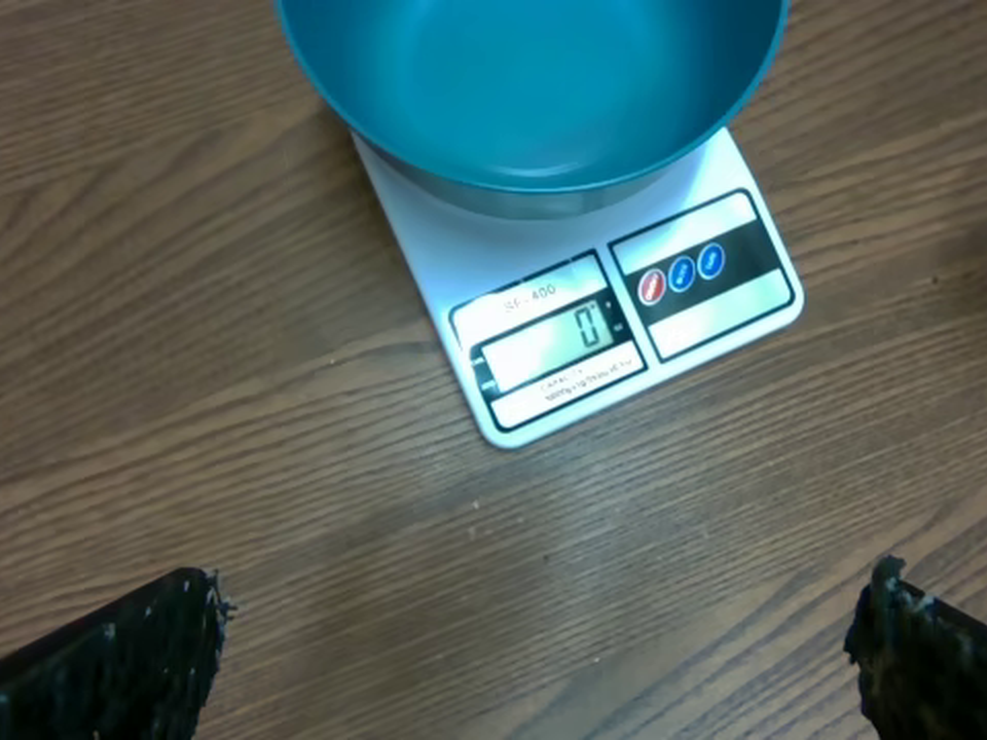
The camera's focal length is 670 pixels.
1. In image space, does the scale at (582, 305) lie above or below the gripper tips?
above
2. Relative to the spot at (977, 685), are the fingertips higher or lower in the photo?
higher
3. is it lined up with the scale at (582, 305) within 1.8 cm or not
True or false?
false
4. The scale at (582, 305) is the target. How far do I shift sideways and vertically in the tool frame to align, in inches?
0.6 in right, then 1.0 in down
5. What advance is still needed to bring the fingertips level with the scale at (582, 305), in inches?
7.5 in
